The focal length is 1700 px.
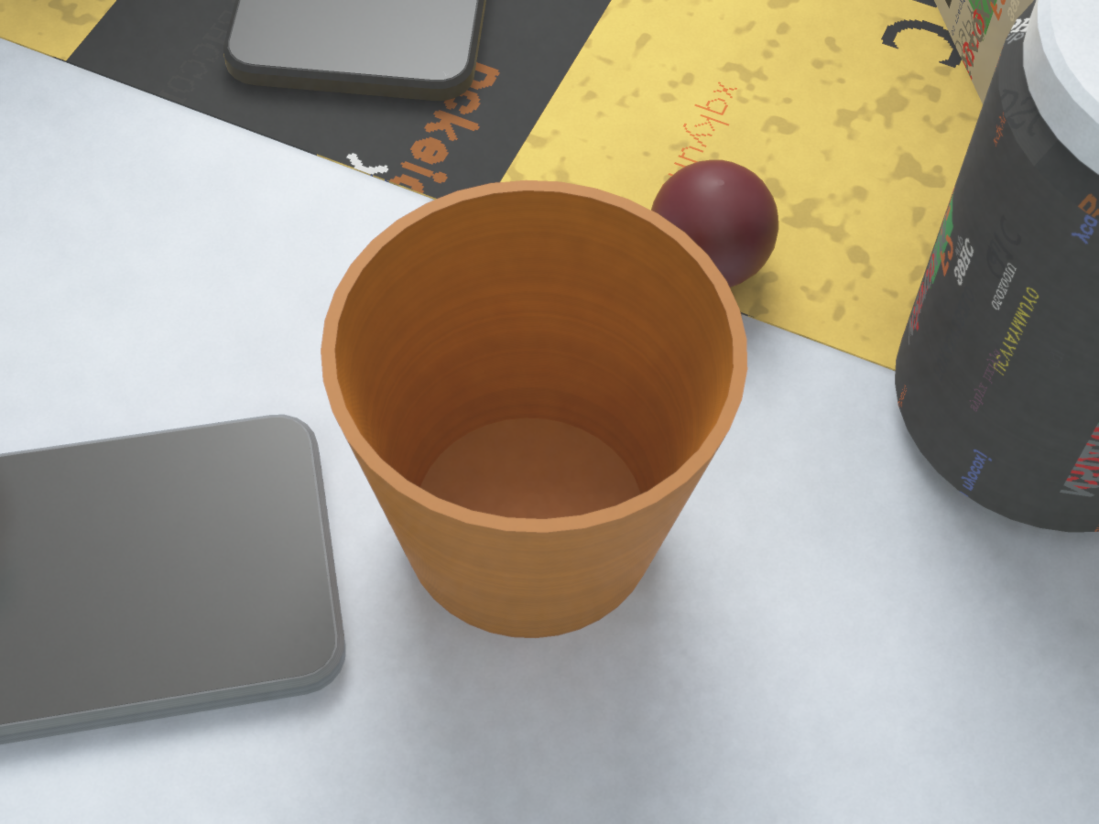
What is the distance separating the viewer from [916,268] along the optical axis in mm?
473

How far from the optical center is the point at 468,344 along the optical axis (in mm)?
414

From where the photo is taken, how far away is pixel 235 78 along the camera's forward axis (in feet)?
1.648

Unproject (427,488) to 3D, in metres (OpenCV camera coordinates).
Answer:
(-0.031, 0.019, 0.428)

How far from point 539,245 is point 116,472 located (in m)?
0.121

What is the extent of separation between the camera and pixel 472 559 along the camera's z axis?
0.360 meters

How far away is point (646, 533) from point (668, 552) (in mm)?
64

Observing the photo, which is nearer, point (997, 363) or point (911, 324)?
point (997, 363)

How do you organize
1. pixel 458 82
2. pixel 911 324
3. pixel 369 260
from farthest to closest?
1. pixel 458 82
2. pixel 911 324
3. pixel 369 260

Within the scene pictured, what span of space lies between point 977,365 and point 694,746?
0.361ft

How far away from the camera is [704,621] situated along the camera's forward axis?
41.4 cm

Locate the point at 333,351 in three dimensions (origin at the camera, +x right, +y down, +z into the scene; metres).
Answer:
(-0.045, -0.013, 0.359)

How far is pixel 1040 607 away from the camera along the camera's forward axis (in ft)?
1.373

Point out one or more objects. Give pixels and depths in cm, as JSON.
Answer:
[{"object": "ball", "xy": [723, 215], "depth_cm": 44.0}]

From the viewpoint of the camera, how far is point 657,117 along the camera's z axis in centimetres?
50.0

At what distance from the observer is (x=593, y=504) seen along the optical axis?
42.6 cm

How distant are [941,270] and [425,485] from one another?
137mm

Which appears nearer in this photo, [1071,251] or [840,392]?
[1071,251]
